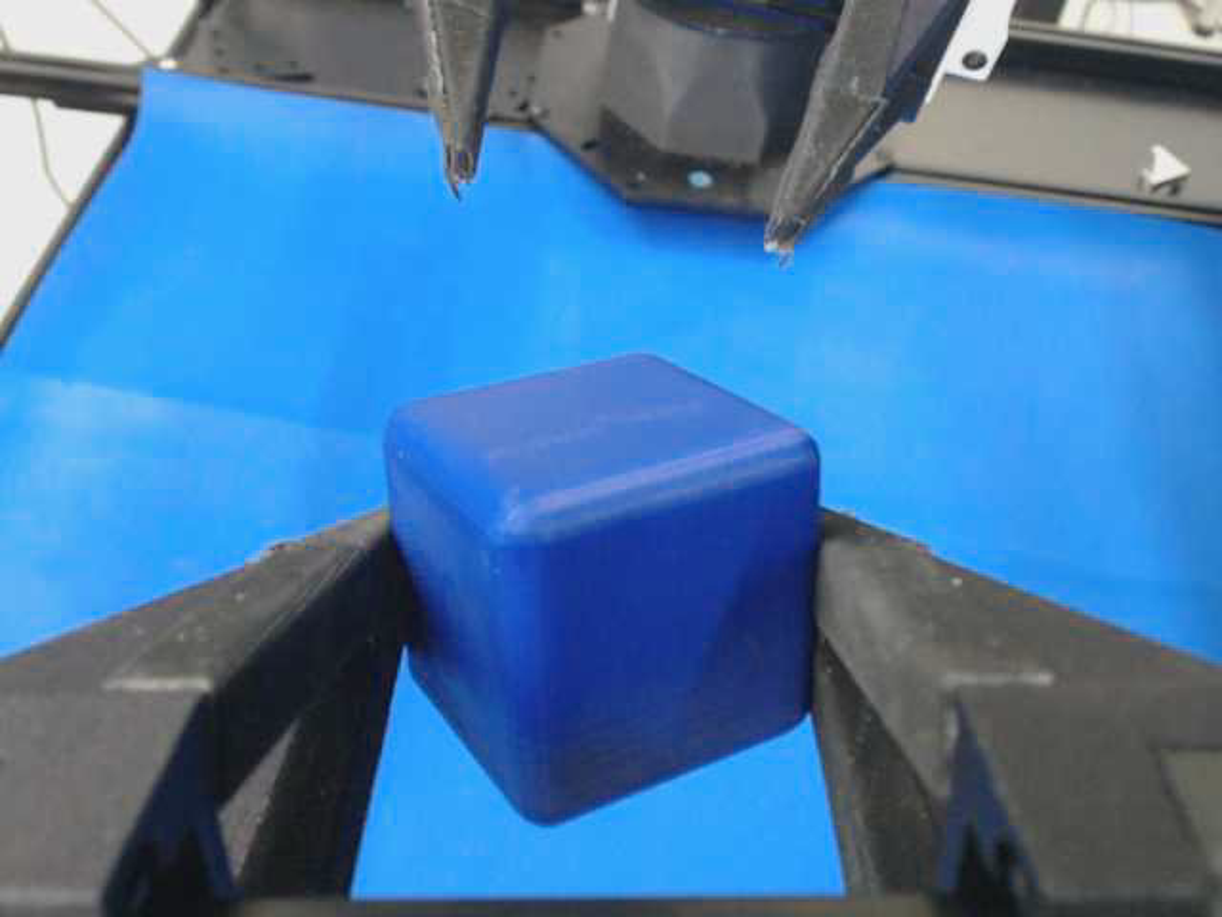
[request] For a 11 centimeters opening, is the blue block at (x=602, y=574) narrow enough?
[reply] Yes.
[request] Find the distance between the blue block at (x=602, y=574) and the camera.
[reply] 12.4 centimeters.
